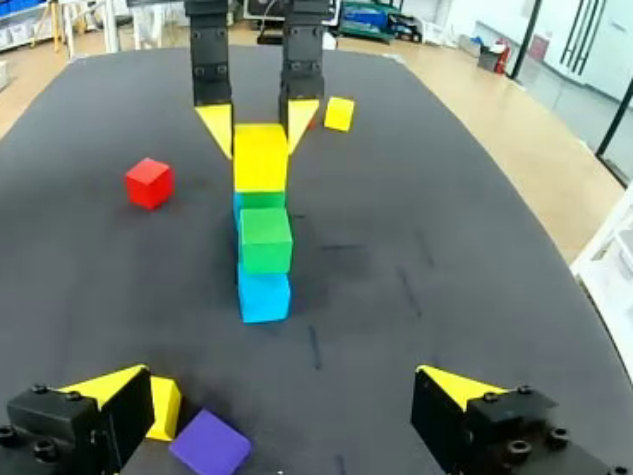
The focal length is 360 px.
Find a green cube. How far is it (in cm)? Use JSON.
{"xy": [263, 227], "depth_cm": 21.9}
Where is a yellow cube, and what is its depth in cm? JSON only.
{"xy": [259, 162], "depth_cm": 20.9}
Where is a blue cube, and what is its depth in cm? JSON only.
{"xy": [263, 292], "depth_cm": 22.2}
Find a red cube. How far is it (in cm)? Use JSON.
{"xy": [150, 180], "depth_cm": 28.3}
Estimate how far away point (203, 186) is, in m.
0.330
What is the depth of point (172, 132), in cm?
38.9
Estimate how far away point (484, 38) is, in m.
3.790
